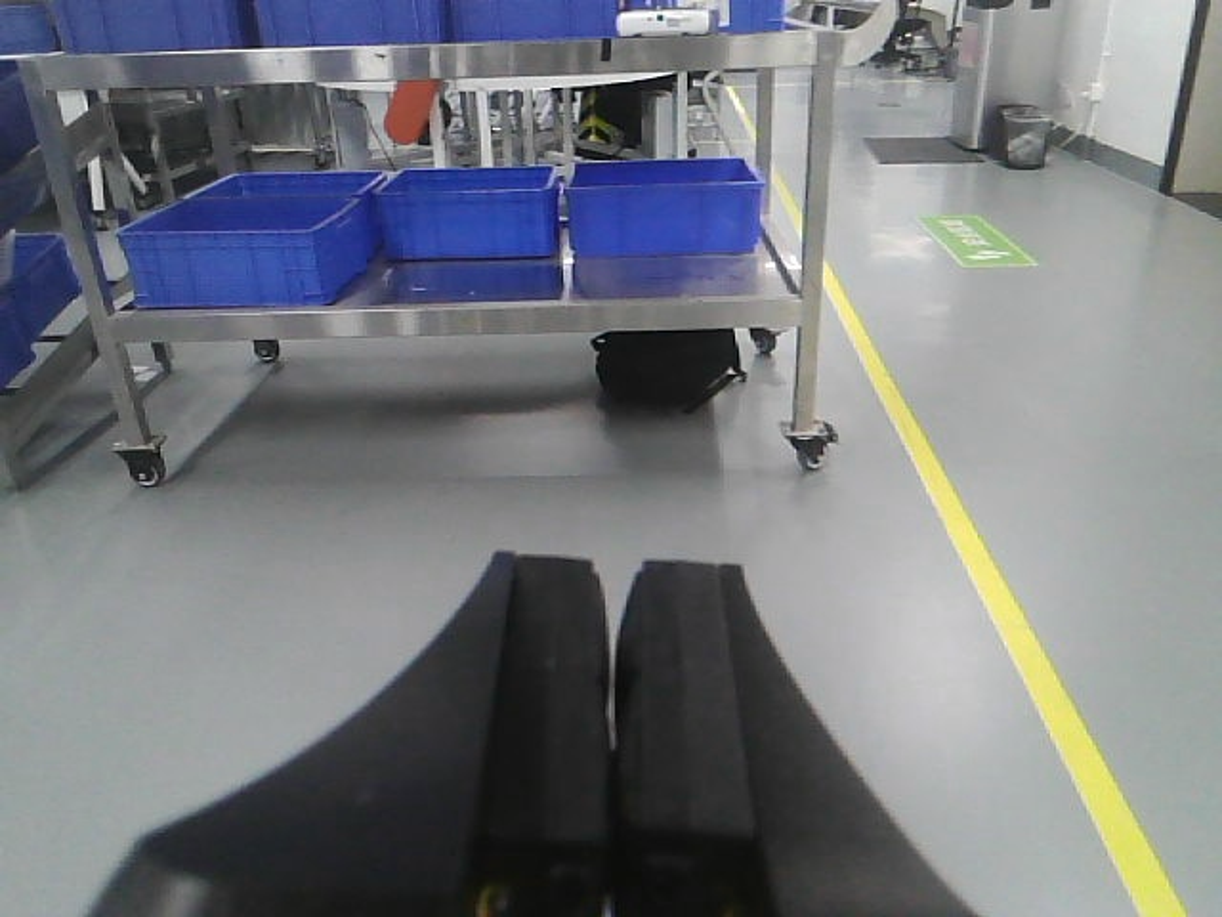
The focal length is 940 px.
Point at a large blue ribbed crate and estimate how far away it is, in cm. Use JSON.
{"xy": [652, 205], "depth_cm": 217.3}
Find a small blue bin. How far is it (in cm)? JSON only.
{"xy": [222, 249], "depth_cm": 190.8}
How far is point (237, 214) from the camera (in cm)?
226.0
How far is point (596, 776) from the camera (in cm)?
8.3
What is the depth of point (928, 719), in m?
1.36
